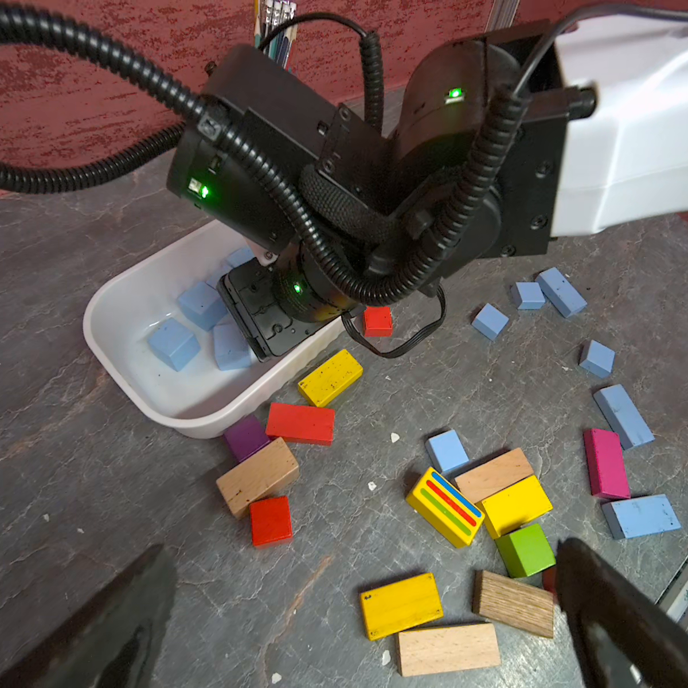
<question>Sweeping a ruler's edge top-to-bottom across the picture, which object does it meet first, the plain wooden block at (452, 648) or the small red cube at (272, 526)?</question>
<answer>the small red cube</answer>
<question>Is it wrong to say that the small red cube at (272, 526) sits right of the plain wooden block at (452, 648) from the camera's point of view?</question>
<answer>yes</answer>
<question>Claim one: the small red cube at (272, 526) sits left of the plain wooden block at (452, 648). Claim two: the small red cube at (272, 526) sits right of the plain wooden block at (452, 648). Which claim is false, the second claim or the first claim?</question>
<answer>the second claim</answer>
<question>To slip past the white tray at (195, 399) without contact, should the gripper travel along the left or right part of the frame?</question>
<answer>right</answer>
